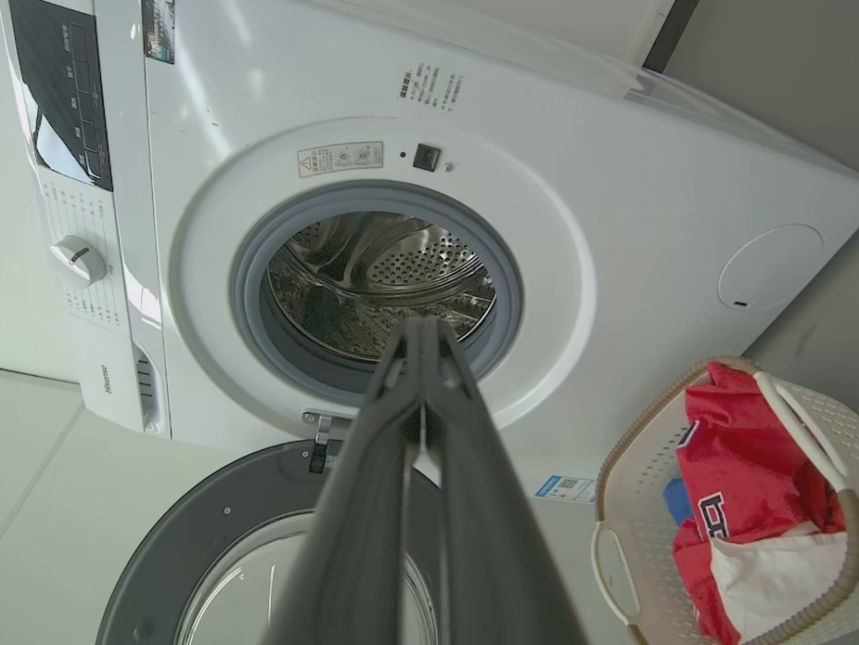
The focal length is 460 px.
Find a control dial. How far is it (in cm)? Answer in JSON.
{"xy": [83, 267], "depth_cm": 47.8}
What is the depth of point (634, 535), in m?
0.577
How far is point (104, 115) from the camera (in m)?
0.390
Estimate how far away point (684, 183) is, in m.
0.426
